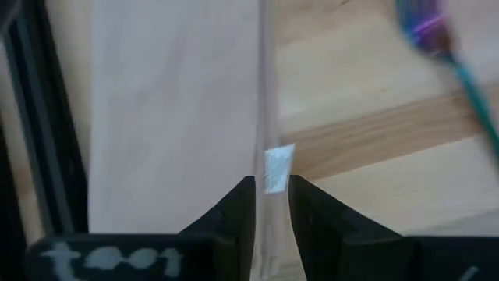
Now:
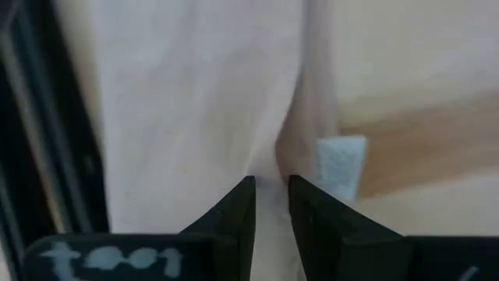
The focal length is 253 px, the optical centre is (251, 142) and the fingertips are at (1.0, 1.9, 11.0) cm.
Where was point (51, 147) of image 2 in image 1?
[38, 149]
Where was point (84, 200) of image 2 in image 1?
[66, 197]
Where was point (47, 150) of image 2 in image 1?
[33, 152]
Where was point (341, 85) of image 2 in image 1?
[281, 108]
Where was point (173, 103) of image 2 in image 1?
[155, 117]
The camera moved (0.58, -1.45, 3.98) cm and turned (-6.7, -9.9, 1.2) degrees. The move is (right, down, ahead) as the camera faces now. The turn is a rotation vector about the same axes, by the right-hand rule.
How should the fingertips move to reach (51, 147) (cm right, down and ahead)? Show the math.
In image 1: (38, 149)
Lens distortion: small
With the camera's turn undone = (38, 149) rotated by (6.7, 9.9, -1.2) degrees = (103, 124)
Parallax in x = 103 - 51 = 52 px
Pixels from centre = 103 - 251 = -148 px
Depth = (focal length * move right - pixels from centre * move ahead) / parallax = (253 * 0.58 - (-148) * 3.98) / 52 = (146.74 - (-589.04)) / 52 = 735.78 / 52 = 14.1 cm
Right of the camera = (x - centre x) * depth / focal length = (51 - 251) * 14.1 / 253 = -11.1 cm
Down from the camera = (y - centre y) * depth / focal length = (147 - 142) * 14.1 / 253 = 0.3 cm
From the fingertips = (right, down, depth) - fingertips = (-11.1, 0.3, 14.1) - (1.0, 1.9, 11.0) = (-12.1, -1.6, 3.1) cm
If I closed now, would that point be between the fingertips? no
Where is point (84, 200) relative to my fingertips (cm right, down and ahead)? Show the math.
In image 1: (66, 197)
Lens distortion: small
With the camera's turn undone = (66, 197) rotated by (6.7, 9.9, -1.2) degrees = (129, 166)
Parallax in x = 129 - 84 = 45 px
Pixels from centre = 129 - 251 = -122 px
Depth = (focal length * move right - pixels from centre * move ahead) / parallax = (253 * 0.58 - (-122) * 3.98) / 45 = (146.74 - (-485.56)) / 45 = 632.3 / 45 = 14.1 cm
Right of the camera = (x - centre x) * depth / focal length = (84 - 251) * 14.1 / 253 = -9.3 cm
Down from the camera = (y - centre y) * depth / focal length = (200 - 142) * 14.1 / 253 = 3.2 cm
From the fingertips = (right, down, depth) - fingertips = (-9.3, 3.2, 14.1) - (1.0, 1.9, 11.0) = (-10.3, 1.3, 3.1) cm
If I closed now, would that point be between the fingertips? no
